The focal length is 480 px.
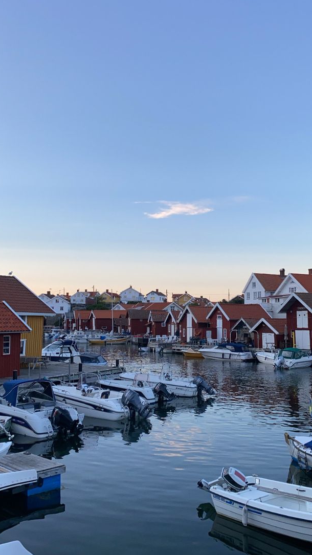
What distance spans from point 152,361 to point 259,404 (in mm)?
26488

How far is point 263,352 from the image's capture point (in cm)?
4961

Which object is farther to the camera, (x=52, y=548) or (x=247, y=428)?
(x=247, y=428)

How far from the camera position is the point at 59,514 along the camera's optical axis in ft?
40.6

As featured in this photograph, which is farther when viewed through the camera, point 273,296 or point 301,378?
point 273,296

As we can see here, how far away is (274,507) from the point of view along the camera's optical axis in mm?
10727

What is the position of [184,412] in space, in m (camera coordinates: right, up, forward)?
(1.57, -7.47, 26.22)

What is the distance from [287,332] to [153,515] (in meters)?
44.3

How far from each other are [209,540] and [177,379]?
20099 millimetres

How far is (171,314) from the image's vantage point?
78686 mm

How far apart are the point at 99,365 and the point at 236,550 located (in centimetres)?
2892

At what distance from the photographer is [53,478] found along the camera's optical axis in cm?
1357

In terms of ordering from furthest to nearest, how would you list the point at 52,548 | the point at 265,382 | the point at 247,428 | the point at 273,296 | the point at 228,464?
the point at 273,296 → the point at 265,382 → the point at 247,428 → the point at 228,464 → the point at 52,548

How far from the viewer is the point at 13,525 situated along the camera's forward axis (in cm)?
1179

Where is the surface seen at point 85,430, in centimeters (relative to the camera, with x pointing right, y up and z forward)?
(-324, -708, 2194)

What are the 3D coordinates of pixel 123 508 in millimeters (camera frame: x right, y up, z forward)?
(-863, -6161, 12592)

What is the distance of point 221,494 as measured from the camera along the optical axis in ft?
38.5

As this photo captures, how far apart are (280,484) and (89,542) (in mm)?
4887

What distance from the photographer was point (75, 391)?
24.8 meters

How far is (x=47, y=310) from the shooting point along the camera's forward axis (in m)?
35.0

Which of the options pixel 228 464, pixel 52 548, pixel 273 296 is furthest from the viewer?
pixel 273 296

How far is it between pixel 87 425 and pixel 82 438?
2.32m

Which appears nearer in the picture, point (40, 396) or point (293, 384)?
point (40, 396)
